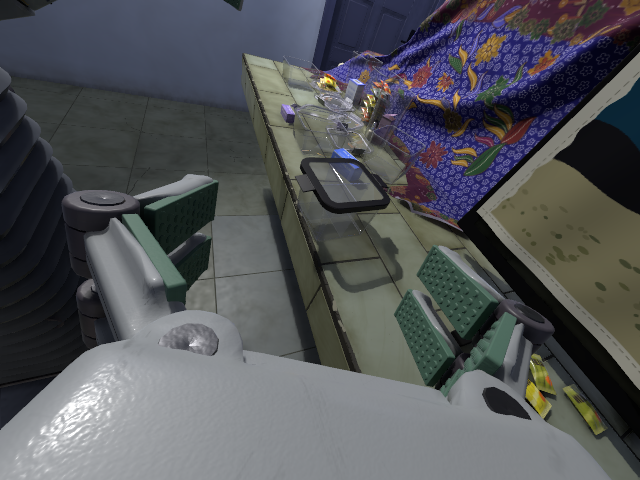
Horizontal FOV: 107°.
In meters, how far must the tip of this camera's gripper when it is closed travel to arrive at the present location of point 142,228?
0.083

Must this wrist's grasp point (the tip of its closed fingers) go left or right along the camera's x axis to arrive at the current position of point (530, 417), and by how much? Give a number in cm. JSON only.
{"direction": "right", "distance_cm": 3.9}

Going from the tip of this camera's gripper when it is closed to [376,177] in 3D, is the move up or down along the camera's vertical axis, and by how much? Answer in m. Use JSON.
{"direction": "up", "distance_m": 0.135}

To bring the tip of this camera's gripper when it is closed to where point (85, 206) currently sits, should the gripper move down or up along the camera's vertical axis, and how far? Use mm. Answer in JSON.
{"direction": "up", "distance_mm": 17}

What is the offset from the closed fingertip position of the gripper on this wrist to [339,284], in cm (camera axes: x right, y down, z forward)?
(3.5, 6.8, 28.1)

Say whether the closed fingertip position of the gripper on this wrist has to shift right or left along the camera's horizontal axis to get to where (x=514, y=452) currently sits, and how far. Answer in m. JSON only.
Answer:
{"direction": "right", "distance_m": 0.029}

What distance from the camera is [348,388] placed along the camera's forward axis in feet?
0.117

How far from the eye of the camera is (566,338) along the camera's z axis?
0.384 meters

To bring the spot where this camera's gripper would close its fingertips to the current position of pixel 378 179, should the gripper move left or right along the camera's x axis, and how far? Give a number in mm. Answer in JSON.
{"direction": "right", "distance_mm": 118}

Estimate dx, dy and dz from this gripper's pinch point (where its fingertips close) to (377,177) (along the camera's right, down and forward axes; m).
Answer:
(0.118, -0.136, 0.351)

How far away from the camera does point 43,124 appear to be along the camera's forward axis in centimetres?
139.4

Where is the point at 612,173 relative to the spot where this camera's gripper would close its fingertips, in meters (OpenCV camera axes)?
(0.400, -0.099, 0.194)

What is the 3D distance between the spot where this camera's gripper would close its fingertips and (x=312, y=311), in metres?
0.358

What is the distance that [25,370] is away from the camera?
0.501 meters

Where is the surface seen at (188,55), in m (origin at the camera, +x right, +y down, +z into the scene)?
(-0.989, -1.388, 1.779)

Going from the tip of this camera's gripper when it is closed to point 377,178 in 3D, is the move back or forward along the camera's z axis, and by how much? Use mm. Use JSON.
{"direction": "forward", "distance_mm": 347}

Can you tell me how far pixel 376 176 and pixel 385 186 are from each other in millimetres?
31

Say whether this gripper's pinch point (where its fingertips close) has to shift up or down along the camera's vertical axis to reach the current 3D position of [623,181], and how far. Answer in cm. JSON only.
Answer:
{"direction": "up", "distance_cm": 8.7}
